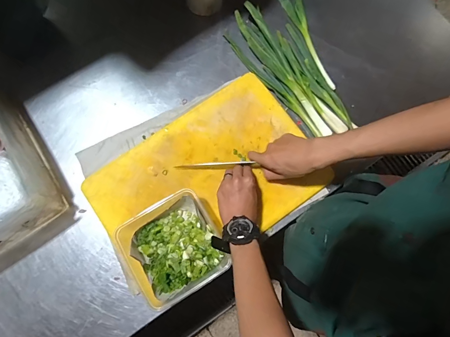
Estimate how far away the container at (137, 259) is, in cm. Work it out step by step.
Edge pixels: (127, 283), (216, 227)
Actual size ≈ 19.6 cm
Apparent size = sqrt((216 - 127)^2 + (283 - 227)^2) = 105 px
Focal length ≈ 280 px
Depth = focal length * actual size / apparent size = 280 * 19.6 / 105 = 52.3 cm
